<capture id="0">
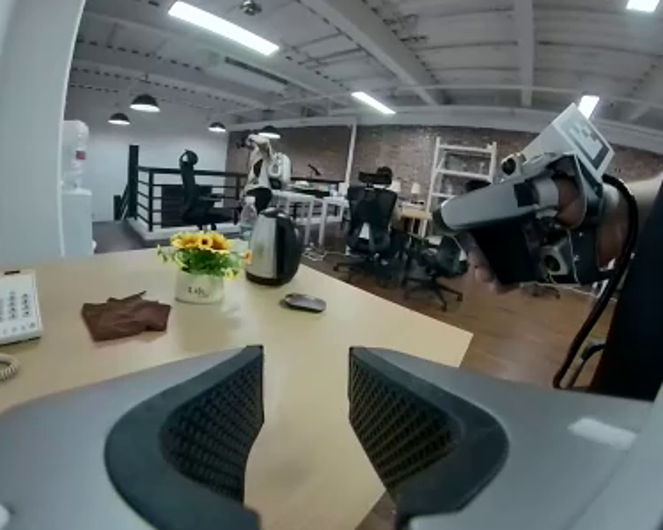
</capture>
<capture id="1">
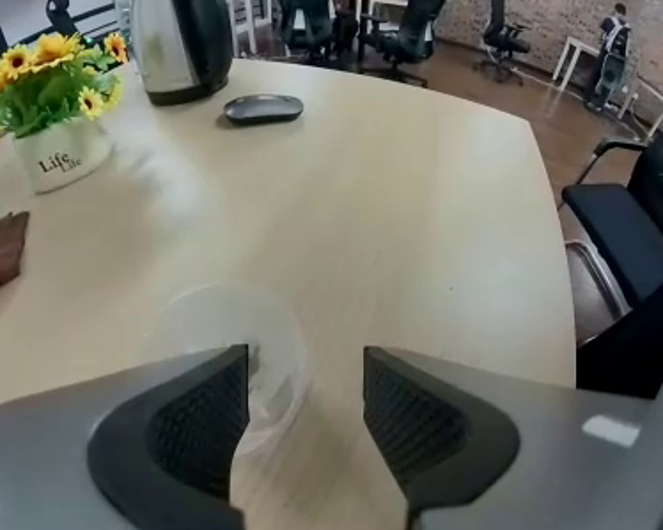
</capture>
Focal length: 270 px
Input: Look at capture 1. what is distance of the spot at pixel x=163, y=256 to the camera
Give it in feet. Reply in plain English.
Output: The spot at pixel x=163, y=256 appears at a camera distance of 0.6 feet.
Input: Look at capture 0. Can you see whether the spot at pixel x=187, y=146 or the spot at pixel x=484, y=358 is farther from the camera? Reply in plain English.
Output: Between the spot at pixel x=187, y=146 and the spot at pixel x=484, y=358, the greater distance from the camera belongs to the spot at pixel x=187, y=146.
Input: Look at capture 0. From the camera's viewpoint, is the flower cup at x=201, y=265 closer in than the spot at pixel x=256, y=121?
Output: yep
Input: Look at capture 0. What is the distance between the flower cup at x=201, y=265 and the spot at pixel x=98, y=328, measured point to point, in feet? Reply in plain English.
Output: The estimated distance from the spot at pixel x=98, y=328 to the flower cup at x=201, y=265 is 0.9 feet.
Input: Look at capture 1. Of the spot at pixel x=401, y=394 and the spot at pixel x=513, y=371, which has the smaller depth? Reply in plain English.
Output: Of the spot at pixel x=401, y=394 and the spot at pixel x=513, y=371, the lower depth value goes to the spot at pixel x=401, y=394.
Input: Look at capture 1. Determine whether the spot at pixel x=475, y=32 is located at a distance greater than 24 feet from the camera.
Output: nope
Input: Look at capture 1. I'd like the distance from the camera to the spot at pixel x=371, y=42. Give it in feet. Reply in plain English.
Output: The range from the camera to the spot at pixel x=371, y=42 is 5.8 feet.
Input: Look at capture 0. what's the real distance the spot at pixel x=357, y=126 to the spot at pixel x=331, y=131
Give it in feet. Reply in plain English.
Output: Going straight from the spot at pixel x=357, y=126 to the spot at pixel x=331, y=131 covers 1.7 feet.
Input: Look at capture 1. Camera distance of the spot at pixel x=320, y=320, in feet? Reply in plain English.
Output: The distance between the lens and the spot at pixel x=320, y=320 is 0.6 feet.
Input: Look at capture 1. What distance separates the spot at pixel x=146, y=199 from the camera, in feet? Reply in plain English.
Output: The distance between the lens and the spot at pixel x=146, y=199 is 0.7 feet.
